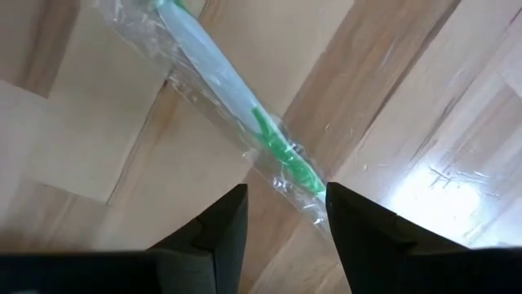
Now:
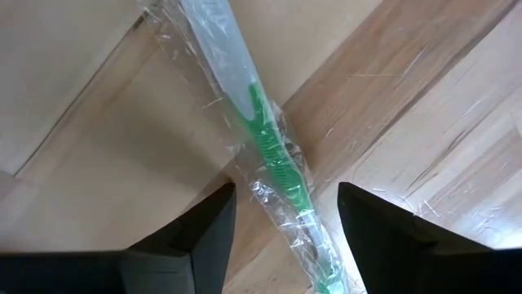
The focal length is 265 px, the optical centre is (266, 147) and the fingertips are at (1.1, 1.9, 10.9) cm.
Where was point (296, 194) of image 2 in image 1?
[308, 182]
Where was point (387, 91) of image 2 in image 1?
[370, 81]
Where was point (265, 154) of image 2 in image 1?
[276, 157]
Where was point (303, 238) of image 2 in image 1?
[323, 215]
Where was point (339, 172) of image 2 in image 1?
[345, 156]
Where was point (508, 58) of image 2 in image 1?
[480, 26]
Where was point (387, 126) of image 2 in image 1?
[378, 110]
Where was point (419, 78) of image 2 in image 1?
[397, 64]
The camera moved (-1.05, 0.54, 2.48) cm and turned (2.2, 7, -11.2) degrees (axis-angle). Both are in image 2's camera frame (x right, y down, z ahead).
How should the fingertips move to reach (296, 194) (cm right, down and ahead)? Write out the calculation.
Match in image 1: (308, 182)
Lens distortion: small
Without the rotation = (308, 182) rotated by (-2.2, -7, 11.2) degrees = (267, 196)
Parallax in x = 267 − 296 = -29 px
Pixels from centre = 267 − 266 = 1 px
Depth = (focal length × move right − pixels from centre × move ahead) / parallax = (265 × (-1.05) − 1 × 2.48) / (-29) = (-278.25 − 2.48) / (-29) = -280.73 / (-29) = 9.7 cm
Right of the camera = (x − centre x) × depth / focal length = (296 − 266) × 9.7 / 265 = 1.1 cm
Down from the camera = (y − centre y) × depth / focal length = (194 − 147) × 9.7 / 265 = 1.7 cm
Offset = (right, down, depth) − fingertips = (1.1, 1.7, 9.7) − (1.1, 1.9, 10.9) = (0.0, -0.2, -1.2) cm
Between the fingers? yes
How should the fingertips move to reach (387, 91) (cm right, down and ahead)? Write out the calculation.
Match in image 1: (370, 81)
Lens distortion: small
Without the rotation = (370, 81) rotated by (-2.2, -7, 11.2) degrees = (343, 111)
Parallax in x = 343 − 387 = -44 px
Pixels from centre = 343 − 266 = 77 px
Depth = (focal length × move right − pixels from centre × move ahead) / parallax = (265 × (-1.05) − 77 × 2.48) / (-44) = (-278.25 − 190.96) / (-44) = -469.21 / (-44) = 10.7 cm
Right of the camera = (x − centre x) × depth / focal length = (387 − 266) × 10.7 / 265 = 4.9 cm
Down from the camera = (y − centre y) × depth / focal length = (91 − 147) × 10.7 / 265 = -2.3 cm
Offset = (right, down, depth) − fingertips = (4.9, -2.3, 10.7) − (1.1, 1.9, 10.9) = (3.8, -4.2, -0.2) cm
Between the fingers? no
